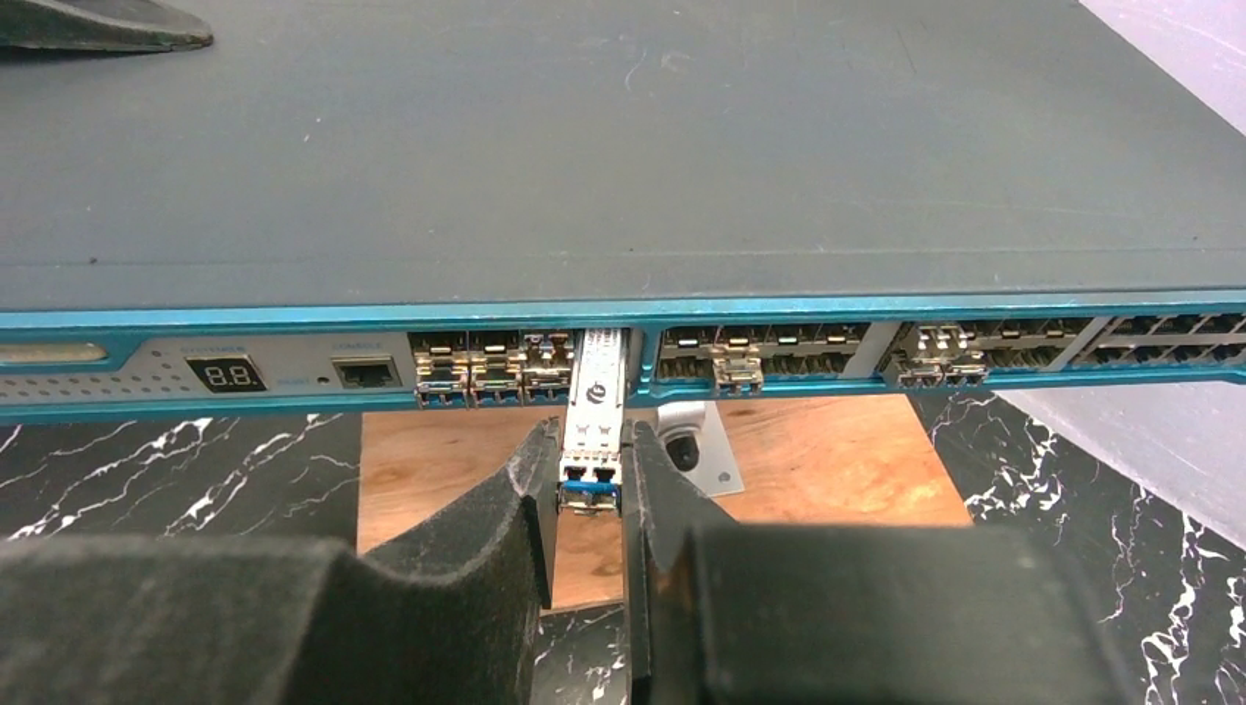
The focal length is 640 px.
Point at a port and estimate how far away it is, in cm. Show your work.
Pixel: (365, 373)
Edges: (337, 374), (397, 371)
Apparent span = sqrt((397 - 337)^2 + (374 - 371)^2) = 60 px
Physical span ≈ 1.6 cm
Depth = focal length * physical span / apparent span = 640 * 1.6 / 60 = 17.1 cm
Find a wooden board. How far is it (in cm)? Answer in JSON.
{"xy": [836, 458], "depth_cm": 49.3}
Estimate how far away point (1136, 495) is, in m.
0.515
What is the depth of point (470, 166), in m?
0.189
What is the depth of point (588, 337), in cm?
16.3
